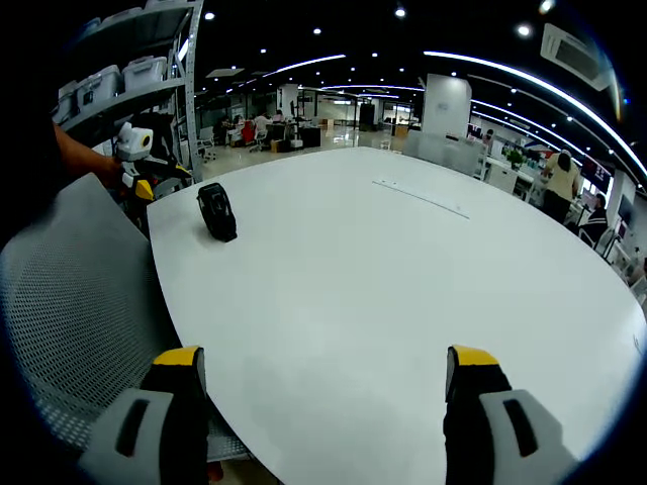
[INFO] point x=482, y=105–the tape measure located at x=215, y=211 distance: 288 in
[INFO] the tape measure located at x=215, y=211-point x=216, y=408 closer to camera: Point x=216, y=408
[INFO] depth to point x=201, y=308: 9 in
[INFO] point x=222, y=288 distance to camera: 10 in
[INFO] estimated 3D distance, point x=216, y=408 to point x=201, y=308: 5 in
[INFO] camera-to-point x=482, y=105 distance: 155 in
